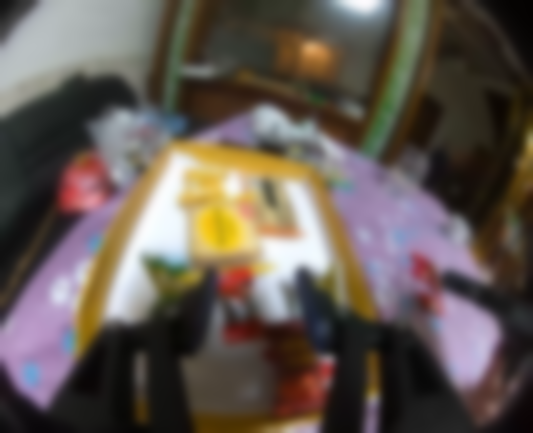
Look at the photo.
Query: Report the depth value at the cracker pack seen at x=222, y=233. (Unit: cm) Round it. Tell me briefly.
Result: 19 cm.
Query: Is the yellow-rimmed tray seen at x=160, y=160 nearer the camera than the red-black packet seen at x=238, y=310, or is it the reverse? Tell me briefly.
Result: The red-black packet sits closer.
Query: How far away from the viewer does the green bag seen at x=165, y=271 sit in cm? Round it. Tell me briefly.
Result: Its depth is about 14 cm.
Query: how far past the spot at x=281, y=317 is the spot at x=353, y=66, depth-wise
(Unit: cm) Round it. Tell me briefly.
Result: Just about 77 cm.
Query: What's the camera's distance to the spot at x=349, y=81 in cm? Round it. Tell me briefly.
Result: Approximately 101 cm.
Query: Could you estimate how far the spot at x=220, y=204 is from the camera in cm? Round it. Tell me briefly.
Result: About 21 cm.
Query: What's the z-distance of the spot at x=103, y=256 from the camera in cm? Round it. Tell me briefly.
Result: Depth: 13 cm.
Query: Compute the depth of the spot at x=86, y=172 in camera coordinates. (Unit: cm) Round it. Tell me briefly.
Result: The camera is 54 cm from the spot at x=86, y=172.
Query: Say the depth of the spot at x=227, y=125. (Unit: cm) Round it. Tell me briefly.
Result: That's 45 cm.
